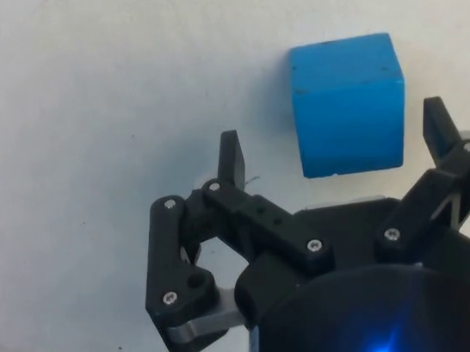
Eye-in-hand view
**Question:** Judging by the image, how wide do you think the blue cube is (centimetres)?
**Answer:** 5.0 cm

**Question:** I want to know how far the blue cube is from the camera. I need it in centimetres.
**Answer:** 23.7 cm

